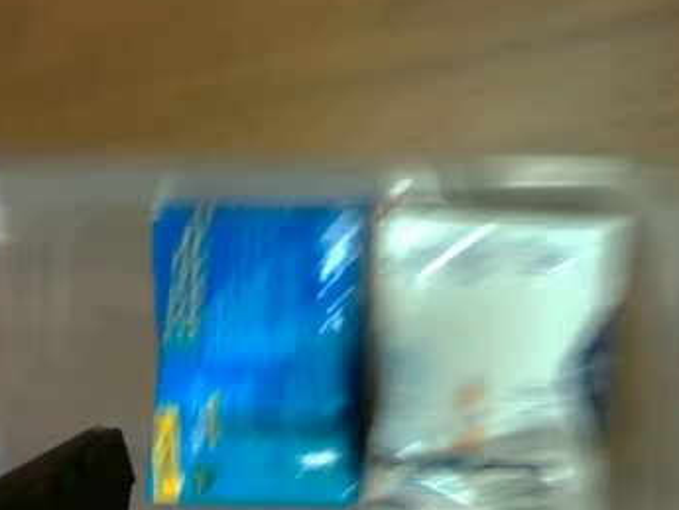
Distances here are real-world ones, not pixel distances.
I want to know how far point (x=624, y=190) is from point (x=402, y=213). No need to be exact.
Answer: 10 centimetres
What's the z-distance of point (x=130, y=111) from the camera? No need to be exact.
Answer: 29 centimetres
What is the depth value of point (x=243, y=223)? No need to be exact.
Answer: 24 centimetres
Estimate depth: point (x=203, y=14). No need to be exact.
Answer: 28 centimetres
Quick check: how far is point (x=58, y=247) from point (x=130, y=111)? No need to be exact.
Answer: 7 centimetres
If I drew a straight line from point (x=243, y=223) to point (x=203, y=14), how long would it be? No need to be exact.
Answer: 10 centimetres
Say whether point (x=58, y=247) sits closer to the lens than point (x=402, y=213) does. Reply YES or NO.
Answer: NO
